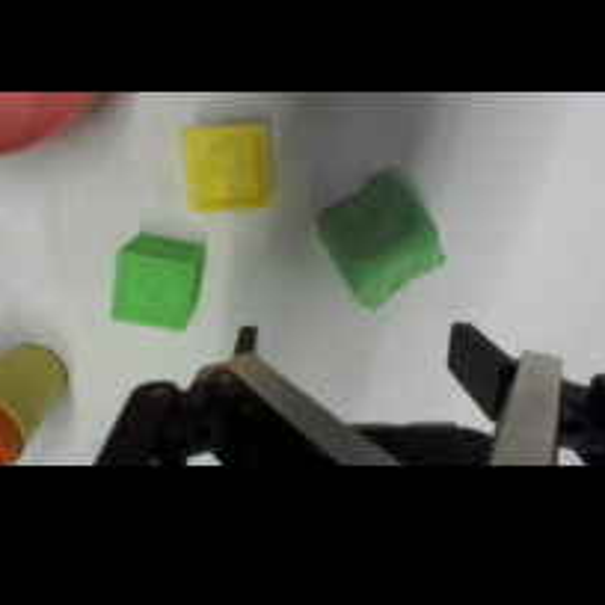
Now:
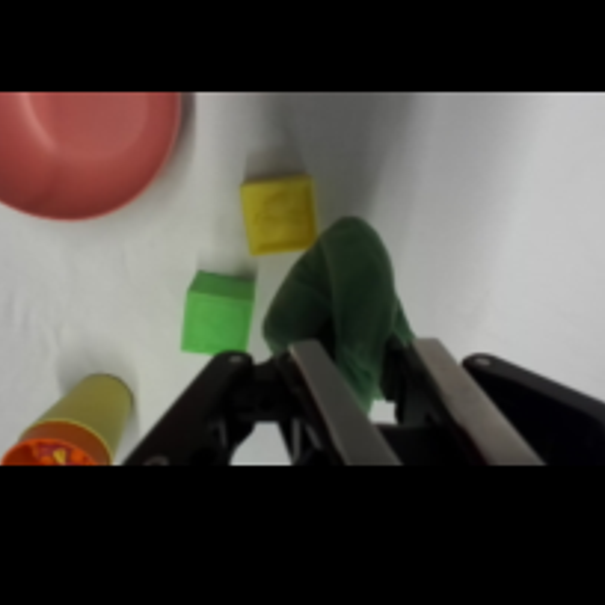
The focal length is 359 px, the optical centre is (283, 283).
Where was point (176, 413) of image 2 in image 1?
on the gripper
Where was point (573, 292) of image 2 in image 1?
[553, 278]
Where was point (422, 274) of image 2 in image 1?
hidden
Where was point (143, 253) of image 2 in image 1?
[77, 208]
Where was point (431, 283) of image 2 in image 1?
hidden
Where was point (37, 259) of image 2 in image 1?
out of view
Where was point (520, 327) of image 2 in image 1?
[494, 314]
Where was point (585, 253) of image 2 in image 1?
[568, 236]
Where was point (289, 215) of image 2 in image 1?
[236, 166]
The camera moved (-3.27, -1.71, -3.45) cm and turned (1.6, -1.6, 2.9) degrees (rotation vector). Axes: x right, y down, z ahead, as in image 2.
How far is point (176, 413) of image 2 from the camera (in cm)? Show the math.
Same point in image 1: it moves with the camera, so can't triangulate
Estimated depth ≈ 8.8 cm
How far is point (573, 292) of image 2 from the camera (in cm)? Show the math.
Same point in image 1: (553, 278)
Lens distortion: small
Corrected for the turn = (553, 278) rotated by (-1.6, 1.6, -2.9) degrees = (569, 274)
Disparity in y = 274 - 292 = -18 px
Pixels from centre = 274 - 283 = -9 px
Depth = (focal length · move down - pixels from centre · move ahead) / disparity = (359 · (-1.71) - (-9) · (-3.45)) / (-18) = (-613.89 - 31.05) / (-18) = -644.94 / (-18) = 35.8 cm
